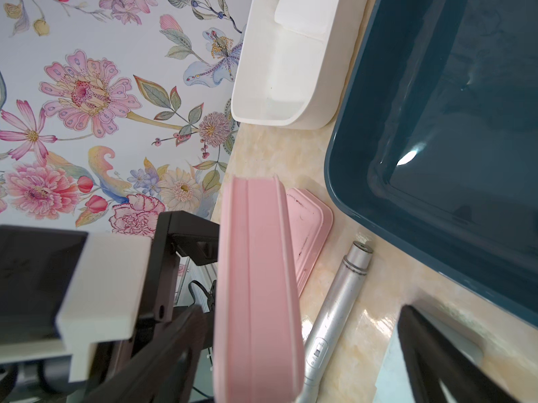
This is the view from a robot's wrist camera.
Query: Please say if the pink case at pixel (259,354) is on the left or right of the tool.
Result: left
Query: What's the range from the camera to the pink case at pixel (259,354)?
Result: around 6.9cm
